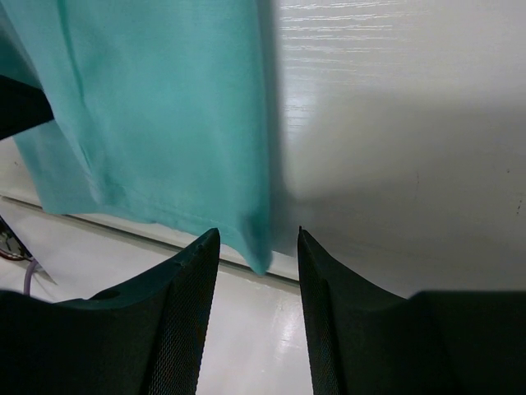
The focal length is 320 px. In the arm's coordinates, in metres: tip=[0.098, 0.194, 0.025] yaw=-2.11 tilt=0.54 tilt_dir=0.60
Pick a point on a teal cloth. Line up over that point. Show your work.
Teal cloth: pixel (156, 107)
Going straight down, the gripper lands at: (269, 222)
Error right in the image: about -0.061 m
Error up in the image: about 0.046 m
Image right, in the arm's axes = (cos(yaw), sin(yaw)) = (cos(-2.11), sin(-2.11)) = (-0.513, -0.858)
Image up, in the arm's axes = (-sin(yaw), cos(yaw)) = (0.858, -0.513)
Move = error right * image right + error up * image up = -0.061 * (-0.513, -0.858) + 0.046 * (0.858, -0.513) = (0.071, 0.029) m
Goal = tip + move = (0.098, 0.194) + (0.071, 0.029) = (0.169, 0.223) m
Length of the move = sqrt(0.071^2 + 0.029^2) = 0.077 m
Lined up before moving (within 0.02 m)? 0.077 >= 0.02, so no
